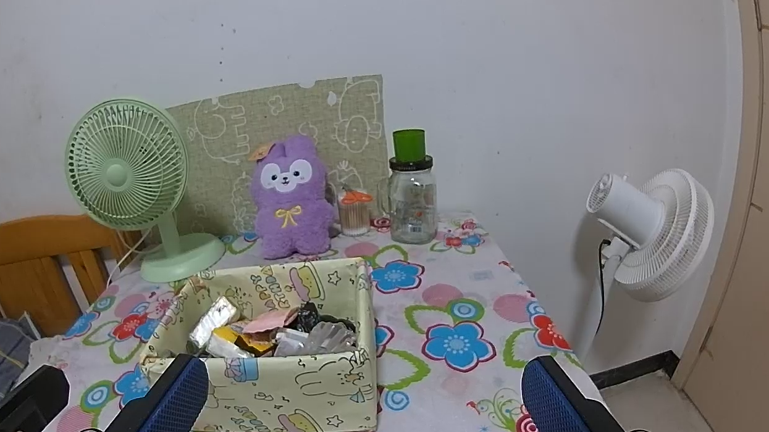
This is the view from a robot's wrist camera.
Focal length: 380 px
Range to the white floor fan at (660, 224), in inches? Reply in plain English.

From the lens, the white floor fan at (660, 224) is about 22.7 in away.

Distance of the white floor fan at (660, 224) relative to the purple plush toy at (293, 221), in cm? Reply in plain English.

The direct distance between the purple plush toy at (293, 221) and the white floor fan at (660, 224) works out to 69.5 cm.

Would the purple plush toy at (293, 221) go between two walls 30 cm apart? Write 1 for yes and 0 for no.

1

